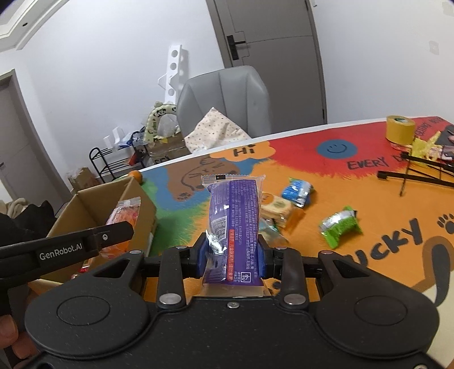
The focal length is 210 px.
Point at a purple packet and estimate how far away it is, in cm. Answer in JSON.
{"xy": [232, 231], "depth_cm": 13.3}
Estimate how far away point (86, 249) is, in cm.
10.4
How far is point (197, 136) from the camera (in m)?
1.003
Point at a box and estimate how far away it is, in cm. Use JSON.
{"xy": [82, 178], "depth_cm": 207.4}
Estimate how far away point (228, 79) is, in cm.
96.6
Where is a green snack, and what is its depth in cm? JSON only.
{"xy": [344, 222], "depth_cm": 23.9}
